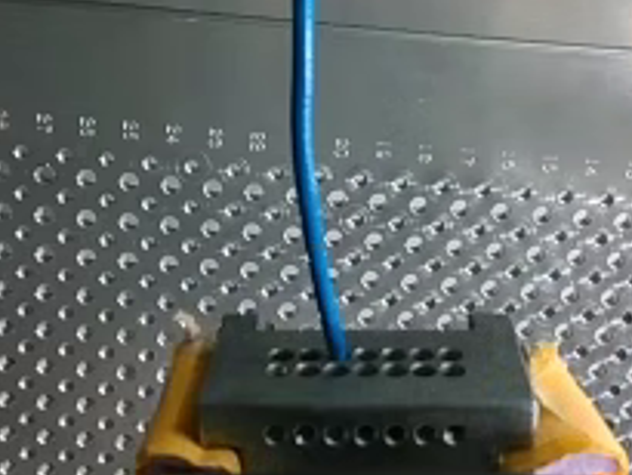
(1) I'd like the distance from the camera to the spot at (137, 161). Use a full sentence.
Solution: The spot at (137, 161) is at a depth of 0.444 m.
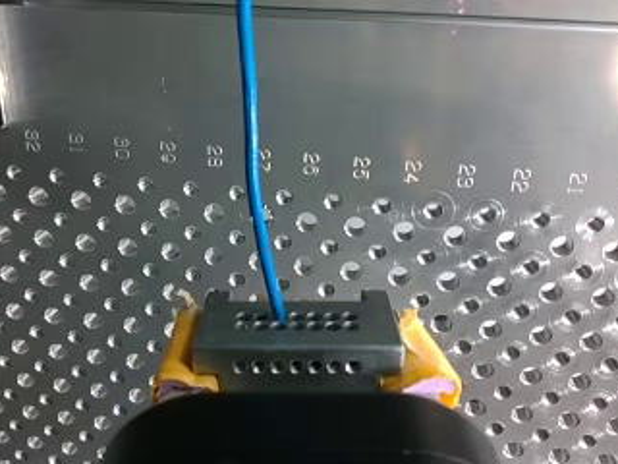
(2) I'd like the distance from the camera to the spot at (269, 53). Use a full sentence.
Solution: The spot at (269, 53) is at a depth of 0.220 m.
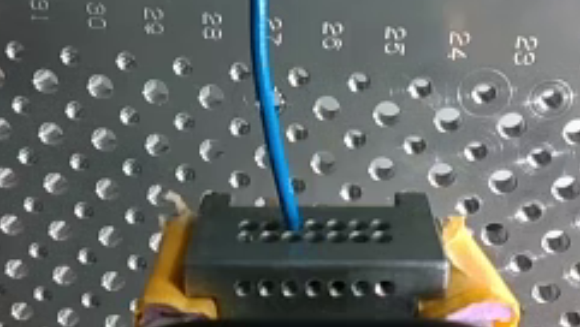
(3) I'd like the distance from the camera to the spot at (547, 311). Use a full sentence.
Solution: The spot at (547, 311) is at a depth of 0.257 m.
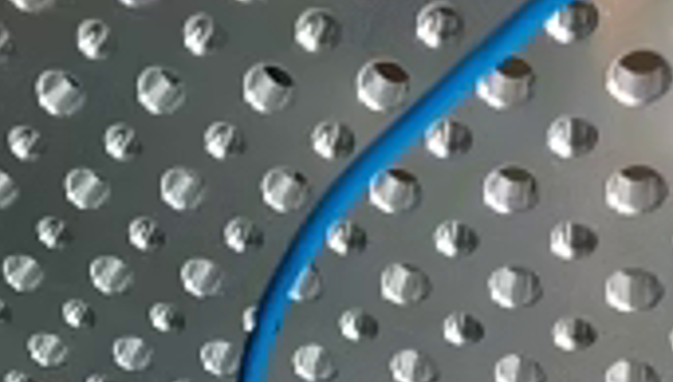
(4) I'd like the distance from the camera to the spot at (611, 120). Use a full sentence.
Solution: The spot at (611, 120) is at a depth of 0.195 m.
